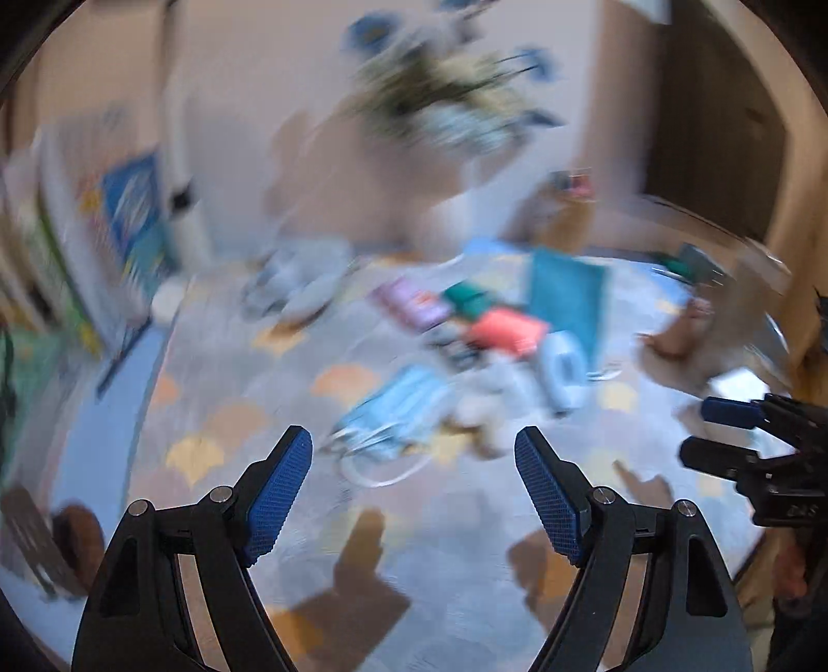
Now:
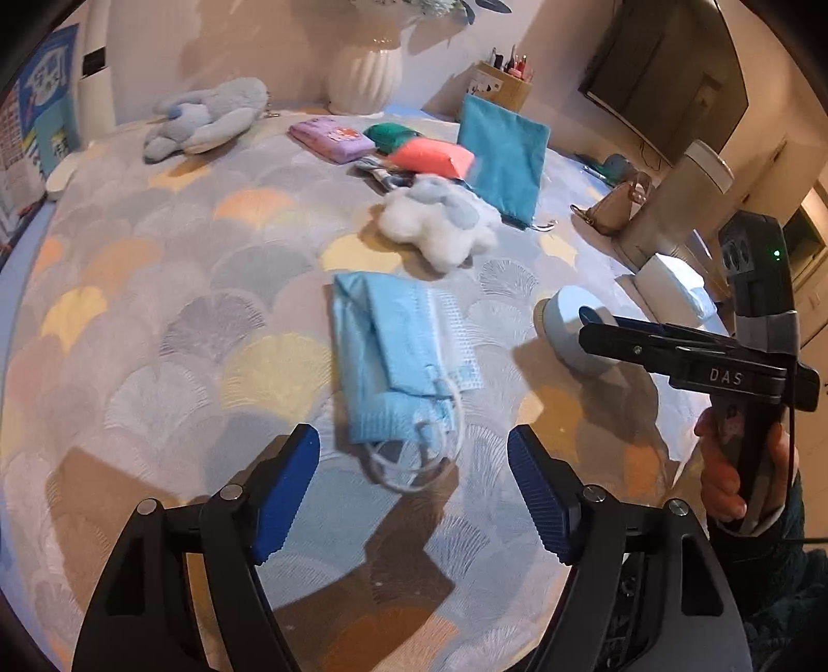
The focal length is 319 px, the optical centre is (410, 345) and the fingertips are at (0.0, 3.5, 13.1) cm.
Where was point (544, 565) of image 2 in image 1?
out of view
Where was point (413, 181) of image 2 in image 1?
[481, 357]
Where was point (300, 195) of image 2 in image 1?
[384, 373]
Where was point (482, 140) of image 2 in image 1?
[547, 298]
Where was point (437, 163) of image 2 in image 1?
[502, 340]
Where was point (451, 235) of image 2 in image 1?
[505, 427]
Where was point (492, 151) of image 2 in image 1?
[558, 306]
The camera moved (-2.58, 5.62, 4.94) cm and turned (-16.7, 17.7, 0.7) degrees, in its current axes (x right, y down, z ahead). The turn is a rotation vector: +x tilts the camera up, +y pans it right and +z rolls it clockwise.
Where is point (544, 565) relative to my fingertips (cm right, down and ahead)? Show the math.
Same point in image 1: out of view, so can't triangulate
Estimated depth ≈ 11.9 cm
Right of the camera ≈ 6.6 cm
Down from the camera ≈ 10.9 cm
From the fingertips = (right, down, depth) − fingertips = (6.6, 10.9, 11.9) − (0.0, 3.5, 13.1) = (6.6, 7.4, -1.2) cm
Is that point where the fingertips would close? no
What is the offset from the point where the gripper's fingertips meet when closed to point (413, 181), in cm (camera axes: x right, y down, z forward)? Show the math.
Same point in image 1: (481, 357)
Lens distortion: too large to triangulate
Estimated depth ≈ 22.7 cm
Right of the camera ≈ 0.2 cm
Down from the camera ≈ -12.8 cm
From the fingertips = (right, down, depth) − fingertips = (0.2, -12.8, 22.7) − (0.0, 3.5, 13.1) = (0.2, -16.3, 9.6) cm
Is that point where the fingertips would close? no
